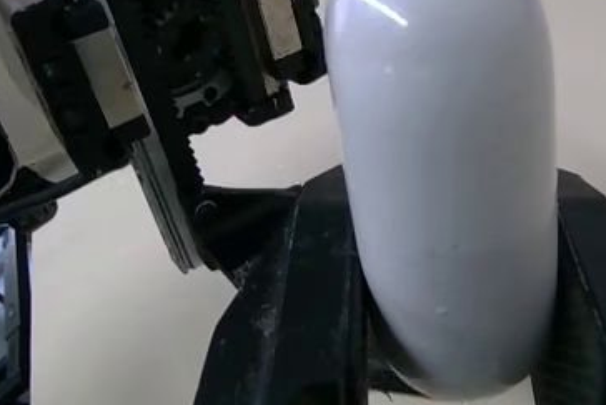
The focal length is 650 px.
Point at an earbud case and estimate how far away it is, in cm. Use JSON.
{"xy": [432, 45], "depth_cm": 6.0}
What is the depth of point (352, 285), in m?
0.07
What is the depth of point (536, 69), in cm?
6.3
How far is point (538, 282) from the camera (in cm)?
6.7
